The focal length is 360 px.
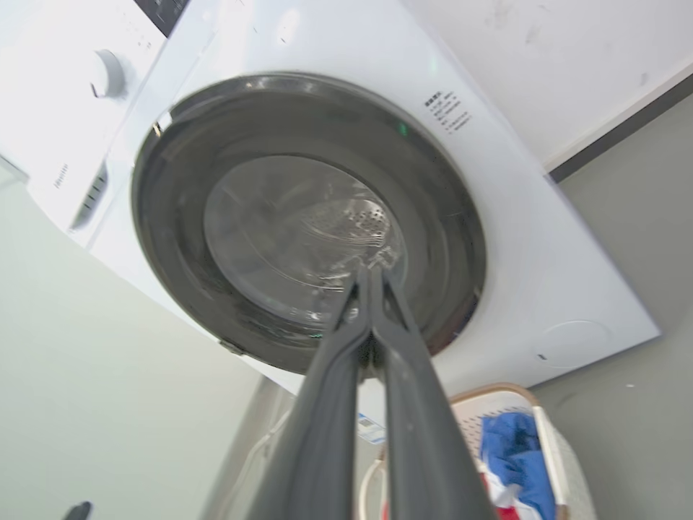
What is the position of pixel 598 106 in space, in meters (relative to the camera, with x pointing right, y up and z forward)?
(0.636, 0.390, 0.857)

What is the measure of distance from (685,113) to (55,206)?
134.8 cm

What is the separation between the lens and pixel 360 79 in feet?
1.235

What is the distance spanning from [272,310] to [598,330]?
0.528 m

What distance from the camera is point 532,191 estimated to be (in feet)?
1.351

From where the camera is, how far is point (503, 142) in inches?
15.16

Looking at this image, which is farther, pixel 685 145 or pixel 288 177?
pixel 685 145

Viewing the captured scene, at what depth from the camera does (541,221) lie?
17.02 inches

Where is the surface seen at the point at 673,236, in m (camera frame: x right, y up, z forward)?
(0.620, 0.045, 0.633)

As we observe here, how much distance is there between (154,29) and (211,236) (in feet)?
0.926

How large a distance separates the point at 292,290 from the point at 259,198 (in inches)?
7.04

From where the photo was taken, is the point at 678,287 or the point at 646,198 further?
the point at 646,198

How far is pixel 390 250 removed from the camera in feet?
1.748

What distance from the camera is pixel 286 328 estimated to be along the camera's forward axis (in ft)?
2.052

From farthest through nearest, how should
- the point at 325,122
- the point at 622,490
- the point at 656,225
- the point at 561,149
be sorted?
1. the point at 561,149
2. the point at 656,225
3. the point at 622,490
4. the point at 325,122

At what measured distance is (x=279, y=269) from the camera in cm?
61.6

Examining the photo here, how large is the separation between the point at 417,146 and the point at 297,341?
0.397 m

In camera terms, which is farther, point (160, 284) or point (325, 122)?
point (160, 284)

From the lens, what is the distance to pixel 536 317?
52.6 centimetres

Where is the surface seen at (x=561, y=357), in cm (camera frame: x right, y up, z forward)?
(35.3, -16.0, 56.7)

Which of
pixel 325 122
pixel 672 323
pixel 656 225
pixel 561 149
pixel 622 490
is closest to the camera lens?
pixel 325 122

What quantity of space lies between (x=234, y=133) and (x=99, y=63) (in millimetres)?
183

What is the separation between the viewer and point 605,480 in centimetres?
46.5
